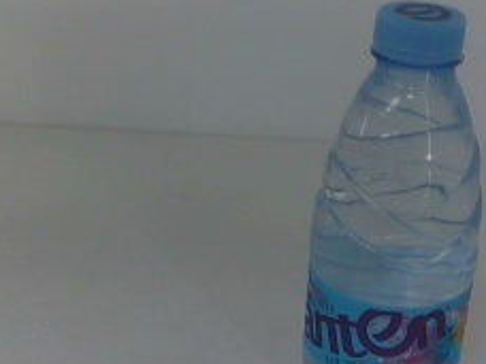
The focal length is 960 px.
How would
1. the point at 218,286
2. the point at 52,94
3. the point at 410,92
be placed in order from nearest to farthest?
1. the point at 410,92
2. the point at 218,286
3. the point at 52,94

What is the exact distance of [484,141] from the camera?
2.133 ft

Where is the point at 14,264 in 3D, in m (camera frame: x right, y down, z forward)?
(-0.118, 0.043, 0.496)

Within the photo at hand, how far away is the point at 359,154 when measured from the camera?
1.161 ft

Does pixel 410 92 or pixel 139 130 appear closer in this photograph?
pixel 410 92

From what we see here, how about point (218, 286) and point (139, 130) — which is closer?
point (218, 286)

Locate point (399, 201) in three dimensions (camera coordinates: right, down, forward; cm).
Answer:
(5.7, 0.7, 35.0)

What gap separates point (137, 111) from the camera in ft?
2.133

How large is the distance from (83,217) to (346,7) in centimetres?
21.2

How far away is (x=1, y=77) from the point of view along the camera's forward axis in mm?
642

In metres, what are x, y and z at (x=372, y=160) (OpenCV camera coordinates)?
(0.047, -0.008, 0.351)

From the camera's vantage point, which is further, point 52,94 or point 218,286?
point 52,94

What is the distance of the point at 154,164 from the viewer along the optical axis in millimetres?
611

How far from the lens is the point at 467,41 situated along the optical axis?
61.6 cm

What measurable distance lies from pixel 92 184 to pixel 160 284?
0.386 feet

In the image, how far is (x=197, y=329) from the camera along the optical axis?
0.455m

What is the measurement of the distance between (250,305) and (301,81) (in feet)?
0.680

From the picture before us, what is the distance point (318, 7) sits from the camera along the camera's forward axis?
0.610 metres

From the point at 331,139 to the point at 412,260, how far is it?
30.3 centimetres

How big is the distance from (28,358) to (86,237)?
4.34 inches

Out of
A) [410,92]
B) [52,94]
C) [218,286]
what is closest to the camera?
[410,92]

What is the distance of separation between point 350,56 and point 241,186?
0.374 feet

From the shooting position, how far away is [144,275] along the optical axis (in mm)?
494
